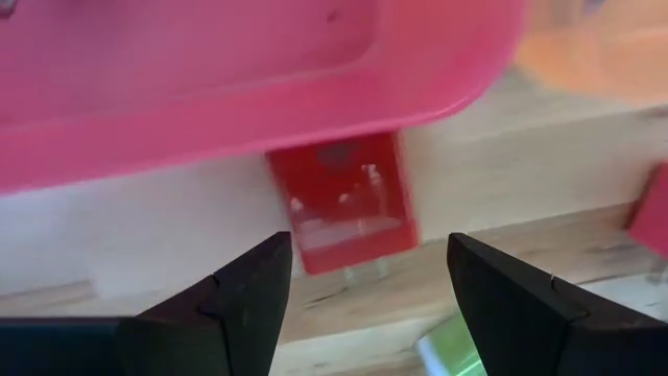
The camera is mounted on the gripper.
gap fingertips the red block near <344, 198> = 19 mm
